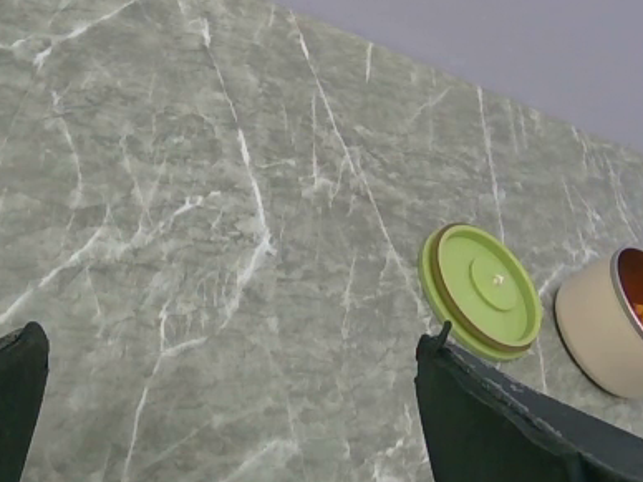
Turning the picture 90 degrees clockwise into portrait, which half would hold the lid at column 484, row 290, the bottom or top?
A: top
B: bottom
B
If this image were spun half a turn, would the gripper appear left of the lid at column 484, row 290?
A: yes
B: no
B
